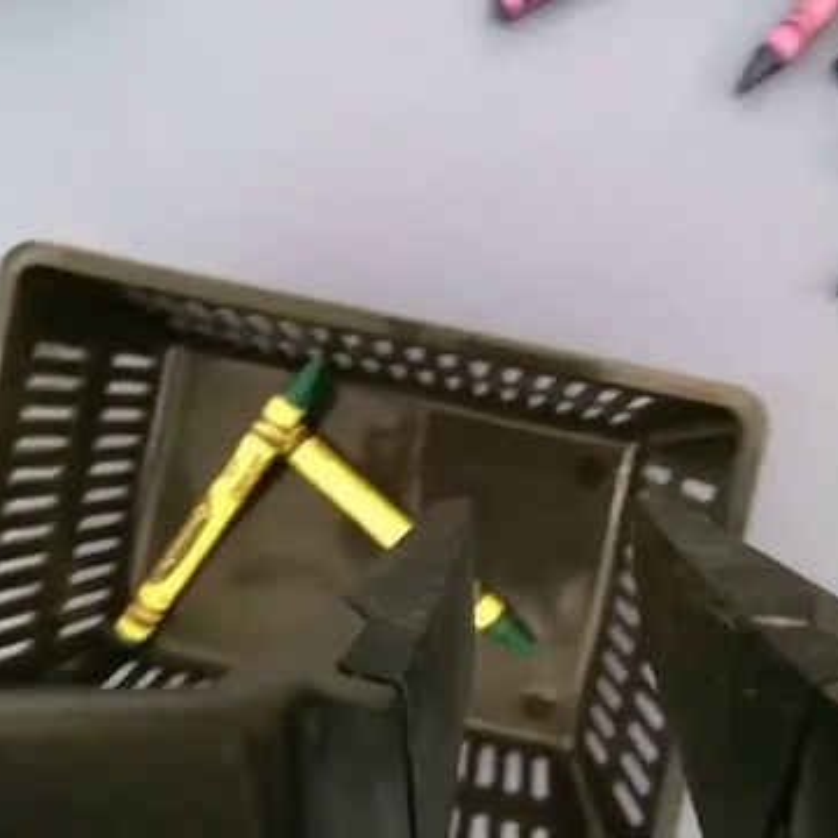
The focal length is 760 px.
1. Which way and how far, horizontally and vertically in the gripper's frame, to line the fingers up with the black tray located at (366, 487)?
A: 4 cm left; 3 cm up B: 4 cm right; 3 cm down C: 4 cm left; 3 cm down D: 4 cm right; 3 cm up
C: 4 cm left; 3 cm down
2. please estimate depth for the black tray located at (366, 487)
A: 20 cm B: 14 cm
A: 20 cm
